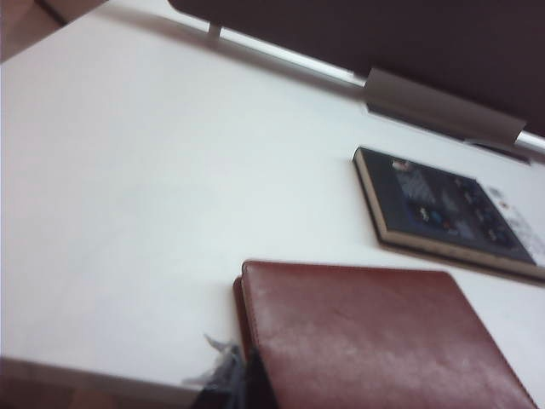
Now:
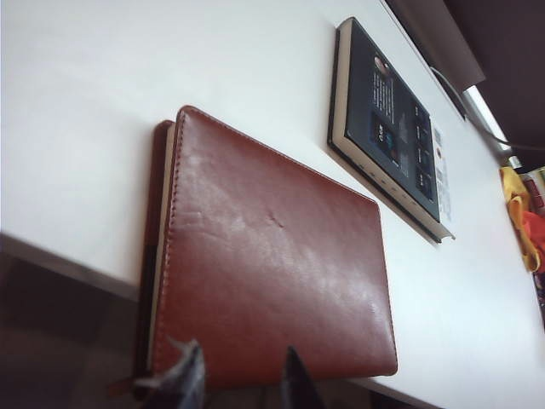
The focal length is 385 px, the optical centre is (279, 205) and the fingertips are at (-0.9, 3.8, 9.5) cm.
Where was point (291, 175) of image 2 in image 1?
[346, 278]
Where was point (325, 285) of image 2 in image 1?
[416, 356]
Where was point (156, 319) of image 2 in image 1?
out of view
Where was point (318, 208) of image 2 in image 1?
[381, 294]
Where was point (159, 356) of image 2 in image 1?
out of view
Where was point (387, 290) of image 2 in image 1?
[493, 345]
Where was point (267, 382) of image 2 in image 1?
out of view
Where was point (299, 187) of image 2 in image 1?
[356, 283]
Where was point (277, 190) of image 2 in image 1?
[336, 292]
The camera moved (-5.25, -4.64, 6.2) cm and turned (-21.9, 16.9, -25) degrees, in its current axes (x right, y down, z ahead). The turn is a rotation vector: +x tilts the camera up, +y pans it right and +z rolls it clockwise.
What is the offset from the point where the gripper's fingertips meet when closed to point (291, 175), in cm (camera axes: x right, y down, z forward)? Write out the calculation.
Same point in image 1: (346, 278)
Lens distortion: small
With the camera's turn undone = (346, 278) rotated by (21.9, -16.9, 25) degrees = (229, 129)
Parallax in x = 229 - 291 = -62 px
Pixels from centre = 229 - 279 = -50 px
Depth = (focal length * move right - pixels from centre * move ahead) / parallax = (385 * (-5.25) - (-50) * 6.2) / (-62) = (-2021.25 - (-310)) / (-62) = -1711.25 / (-62) = 27.6 cm
Right of the camera = (x - centre x) * depth / focal length = (291 - 279) * 27.6 / 385 = 0.9 cm
Down from the camera = (y - centre y) * depth / focal length = (175 - 205) * 27.6 / 385 = -2.2 cm
Offset = (right, down, depth) - fingertips = (0.9, -2.2, 27.6) - (-0.9, 3.8, 9.5) = (1.8, -6.0, 18.1) cm
Is that point where the fingertips would close? no
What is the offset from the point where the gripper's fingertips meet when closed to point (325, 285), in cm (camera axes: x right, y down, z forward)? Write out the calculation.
Same point in image 1: (416, 356)
Lens distortion: small
With the camera's turn undone = (416, 356) rotated by (21.9, -16.9, 25) degrees = (256, 217)
Parallax in x = 256 - 325 = -69 px
Pixels from centre = 256 - 279 = -23 px
Depth = (focal length * move right - pixels from centre * move ahead) / parallax = (385 * (-5.25) - (-23) * 6.2) / (-69) = (-2021.25 - (-142.6)) / (-69) = -1878.65 / (-69) = 27.2 cm
Right of the camera = (x - centre x) * depth / focal length = (325 - 279) * 27.2 / 385 = 3.2 cm
Down from the camera = (y - centre y) * depth / focal length = (285 - 205) * 27.2 / 385 = 5.7 cm
Offset = (right, down, depth) - fingertips = (3.2, 5.7, 27.2) - (-0.9, 3.8, 9.5) = (4.1, 1.9, 17.7) cm
Is that point where the fingertips would close? no
